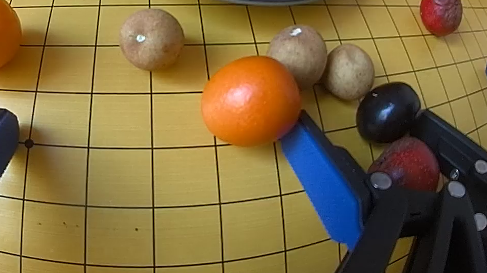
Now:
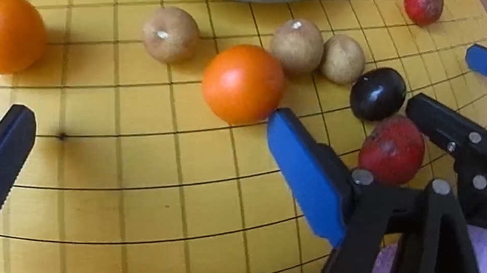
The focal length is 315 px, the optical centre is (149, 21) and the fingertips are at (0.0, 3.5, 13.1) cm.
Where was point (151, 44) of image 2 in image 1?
[128, 48]
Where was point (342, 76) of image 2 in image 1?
[348, 90]
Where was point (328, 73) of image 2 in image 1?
[332, 87]
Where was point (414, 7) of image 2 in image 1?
[431, 15]
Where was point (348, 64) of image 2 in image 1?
[355, 77]
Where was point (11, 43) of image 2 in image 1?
out of view
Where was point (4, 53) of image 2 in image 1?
out of view
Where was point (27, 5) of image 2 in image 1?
[2, 3]
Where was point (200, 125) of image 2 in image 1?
[179, 142]
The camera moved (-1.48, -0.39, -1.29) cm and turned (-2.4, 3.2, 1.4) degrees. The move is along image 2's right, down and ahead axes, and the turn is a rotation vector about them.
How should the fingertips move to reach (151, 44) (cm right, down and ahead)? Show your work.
Match in image 1: (128, 48)
Lens distortion: small
Corrected for the turn = (128, 48) rotated by (2.4, -3.2, -1.4) degrees = (111, 36)
Shift in x = 111 - 151 = -40 px
Pixels from centre = 111 - 149 = -38 px
Depth = (focal length · move right - pixels from centre · move ahead) / shift = (315 · (-1.48) - (-38) · (-1.29)) / (-40) = (-466.2 - 49.02) / (-40) = -515.22 / (-40) = 12.9 cm
Right of the camera = (x - centre x) · depth / focal length = (151 - 149) · 12.9 / 315 = 0.1 cm
Down from the camera = (y - centre y) · depth / focal length = (44 - 21) · 12.9 / 315 = 0.9 cm
Offset = (right, down, depth) - fingertips = (0.1, 0.9, 12.9) - (0.0, 3.5, 13.1) = (0.1, -2.6, -0.2) cm
If I closed now, would that point be between the fingertips? no
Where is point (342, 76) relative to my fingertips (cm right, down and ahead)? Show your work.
Match in image 1: (348, 90)
Lens distortion: too large to triangulate
Estimated depth ≈ 12.2 cm
Right of the camera ≈ 8.8 cm
Down from the camera ≈ 2.5 cm
Offset = (right, down, depth) - fingertips = (8.8, 2.5, 12.2) - (0.0, 3.5, 13.1) = (8.8, -1.0, -0.9) cm
If I closed now, would that point be between the fingertips? no
